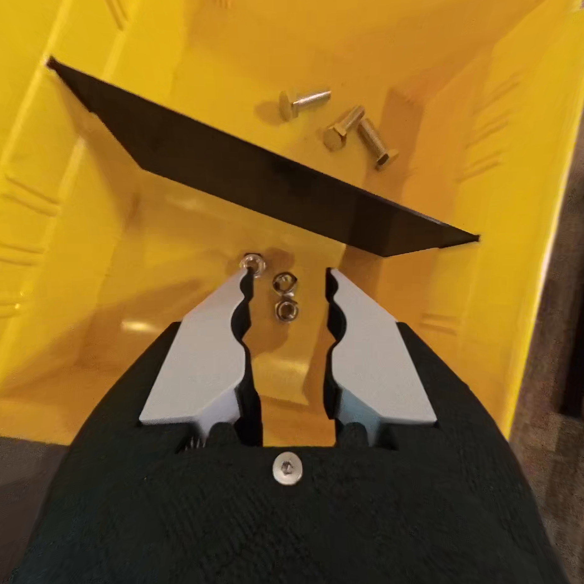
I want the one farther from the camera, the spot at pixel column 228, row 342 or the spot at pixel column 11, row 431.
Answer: The spot at pixel column 11, row 431 is further.
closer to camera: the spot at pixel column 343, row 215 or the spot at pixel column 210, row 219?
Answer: The spot at pixel column 343, row 215.
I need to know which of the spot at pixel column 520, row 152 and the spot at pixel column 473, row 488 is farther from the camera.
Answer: I'd go with the spot at pixel column 520, row 152.
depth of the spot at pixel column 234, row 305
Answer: About 10 centimeters from the camera.
